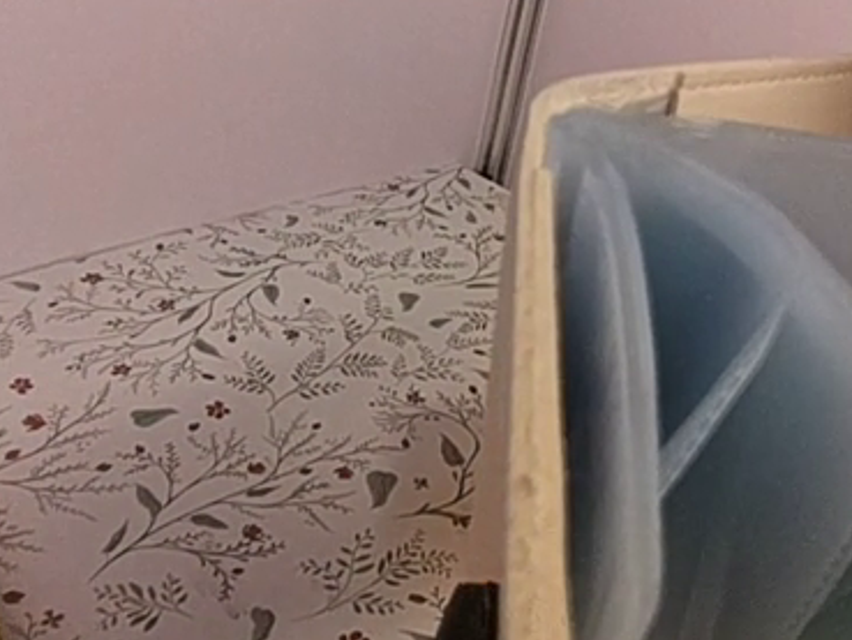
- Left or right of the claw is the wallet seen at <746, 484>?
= right
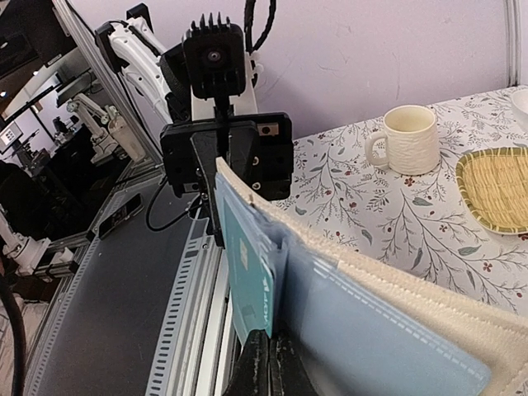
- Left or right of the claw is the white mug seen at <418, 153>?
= right
